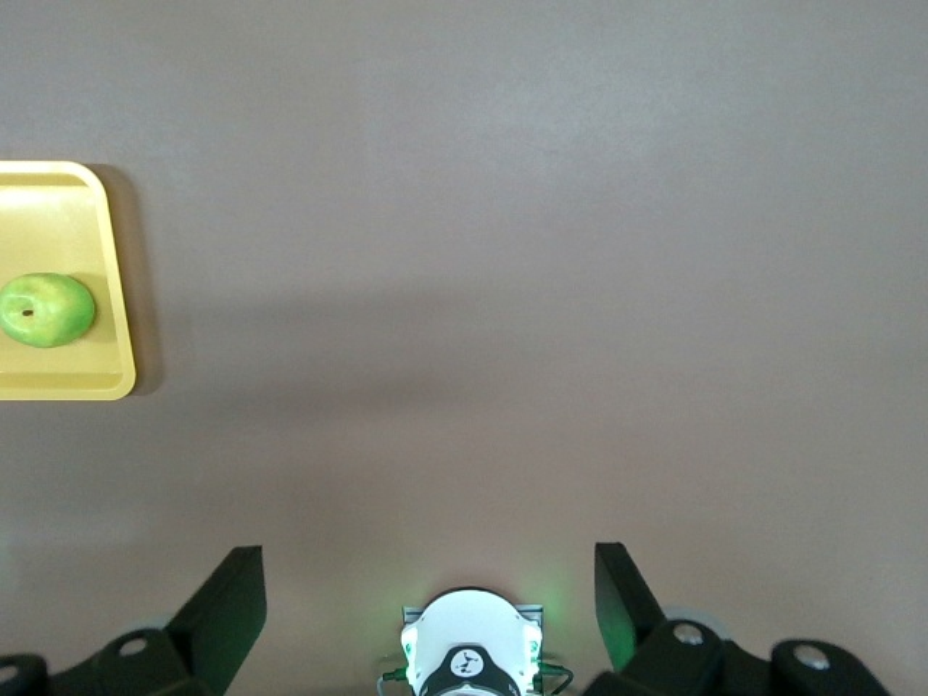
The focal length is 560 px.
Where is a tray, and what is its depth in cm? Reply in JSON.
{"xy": [55, 228], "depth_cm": 61.8}
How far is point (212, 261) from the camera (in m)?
0.63
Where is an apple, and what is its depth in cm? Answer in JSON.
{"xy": [47, 308], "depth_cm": 57.9}
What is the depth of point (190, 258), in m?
0.63
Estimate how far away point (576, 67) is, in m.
0.57
